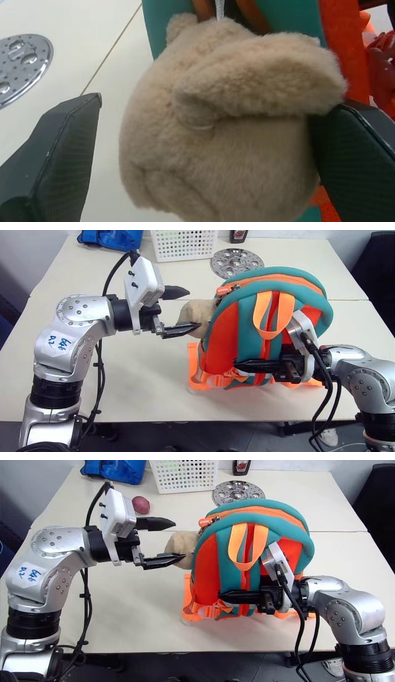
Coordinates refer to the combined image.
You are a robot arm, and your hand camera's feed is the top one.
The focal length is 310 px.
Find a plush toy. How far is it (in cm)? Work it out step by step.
Position in the image: (227, 141)
Edge pixels: (129, 101), (312, 155)
Size in the image = √((312 - 129)² + (155 - 101)²) = 191 px
Physical size ≈ 5.3 cm
Depth = focal length × physical size / size in the image = 310 × 5.3 / 191 = 8.6 cm
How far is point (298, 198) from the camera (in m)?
0.085
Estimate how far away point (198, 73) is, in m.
0.076
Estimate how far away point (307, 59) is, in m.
0.069
